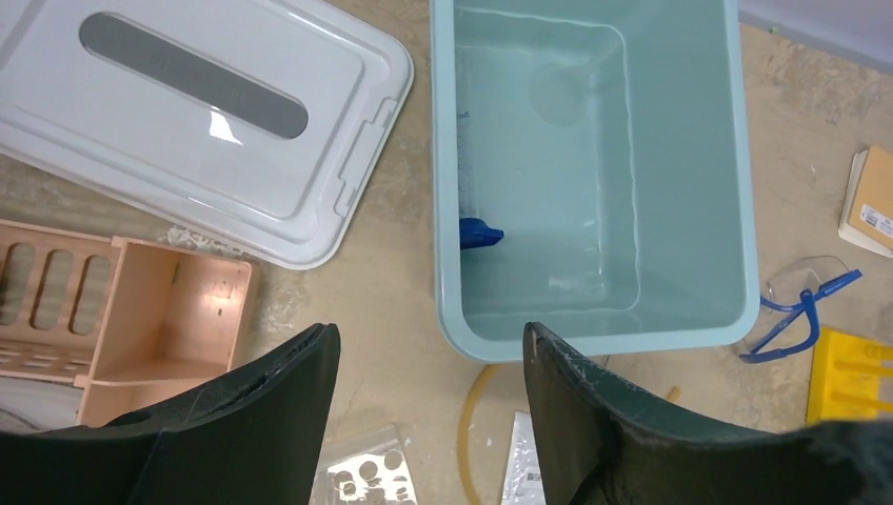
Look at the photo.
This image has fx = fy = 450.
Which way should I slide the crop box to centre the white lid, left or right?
left
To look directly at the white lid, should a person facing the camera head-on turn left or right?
right
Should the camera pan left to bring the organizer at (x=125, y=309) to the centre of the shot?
yes
